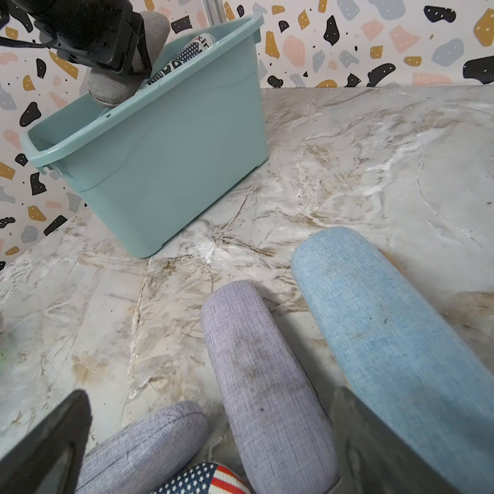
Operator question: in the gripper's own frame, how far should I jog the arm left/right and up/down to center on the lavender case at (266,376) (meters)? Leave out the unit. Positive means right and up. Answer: (0.04, -0.07)
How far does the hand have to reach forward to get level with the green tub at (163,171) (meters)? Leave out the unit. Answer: 0.28
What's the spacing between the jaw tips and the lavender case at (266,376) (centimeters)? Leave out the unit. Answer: 11
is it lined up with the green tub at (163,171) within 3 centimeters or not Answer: no
